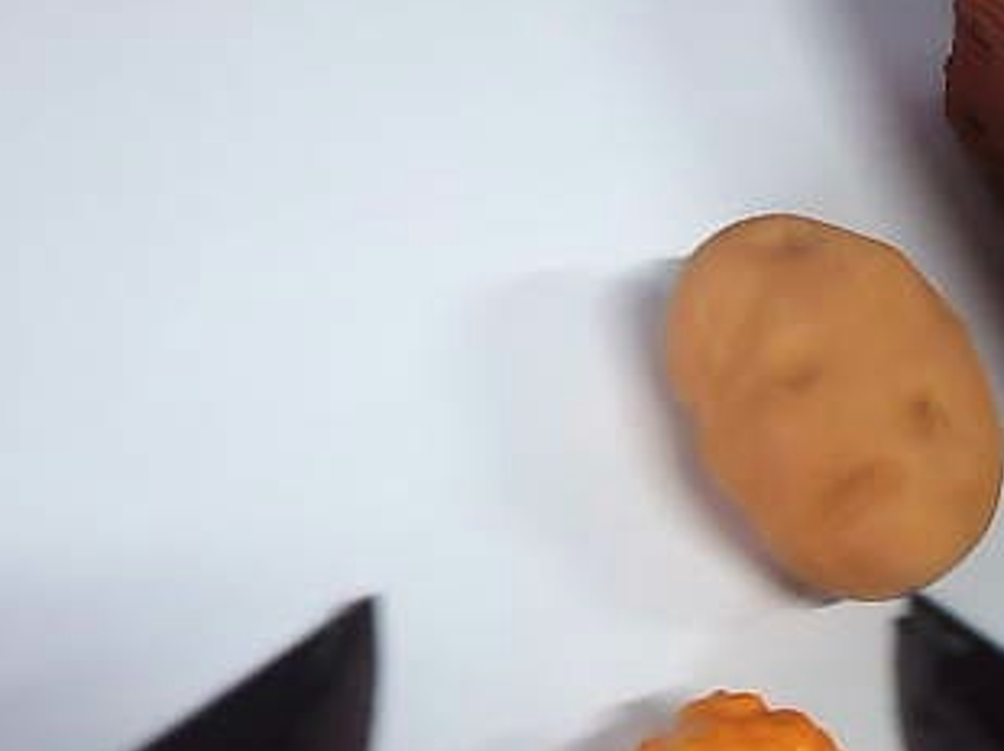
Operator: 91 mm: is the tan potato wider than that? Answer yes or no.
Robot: no
